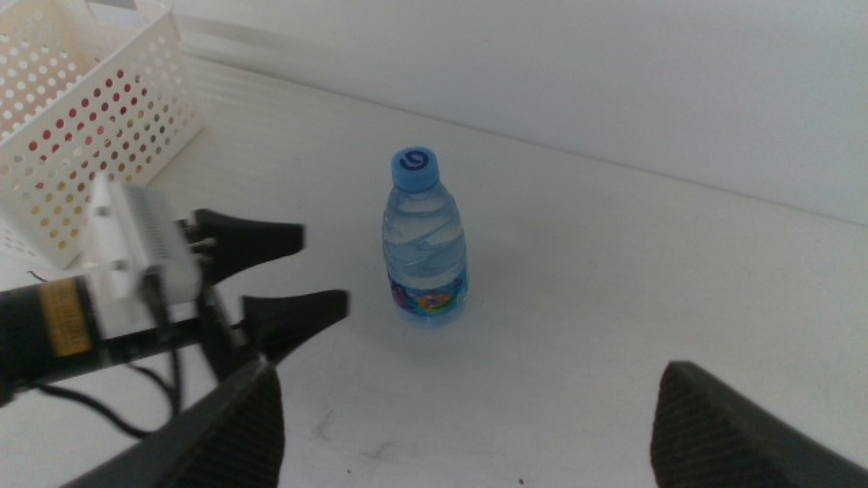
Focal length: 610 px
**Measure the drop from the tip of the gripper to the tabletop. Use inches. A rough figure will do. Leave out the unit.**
13

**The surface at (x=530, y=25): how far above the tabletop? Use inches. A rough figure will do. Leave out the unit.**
6

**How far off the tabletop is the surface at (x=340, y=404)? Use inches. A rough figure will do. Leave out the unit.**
0

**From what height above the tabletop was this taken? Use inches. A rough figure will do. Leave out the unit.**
17

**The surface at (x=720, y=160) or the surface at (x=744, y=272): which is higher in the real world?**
surface at (x=720, y=160)

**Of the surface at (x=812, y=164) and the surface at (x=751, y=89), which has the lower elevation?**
surface at (x=812, y=164)

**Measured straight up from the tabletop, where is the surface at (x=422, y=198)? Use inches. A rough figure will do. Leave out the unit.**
6

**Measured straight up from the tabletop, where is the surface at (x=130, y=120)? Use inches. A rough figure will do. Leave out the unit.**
3

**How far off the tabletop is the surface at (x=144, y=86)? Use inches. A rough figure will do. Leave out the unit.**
4

